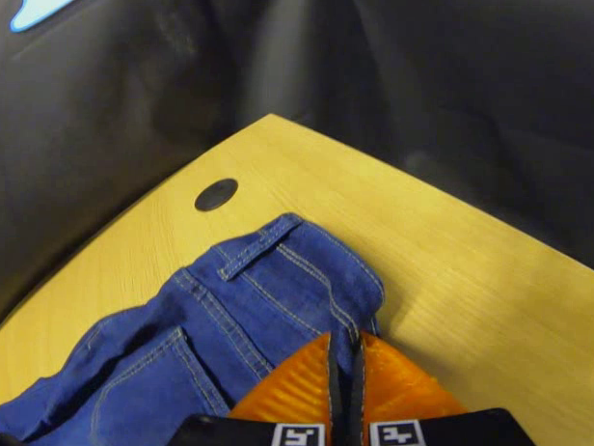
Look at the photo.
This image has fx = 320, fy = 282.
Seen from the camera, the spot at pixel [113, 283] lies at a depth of 28 centimeters.
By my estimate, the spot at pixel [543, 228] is 56 centimeters from the camera.
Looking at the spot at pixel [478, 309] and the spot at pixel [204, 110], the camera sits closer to the spot at pixel [478, 309].
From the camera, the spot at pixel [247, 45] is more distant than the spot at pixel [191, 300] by 21 centimeters.
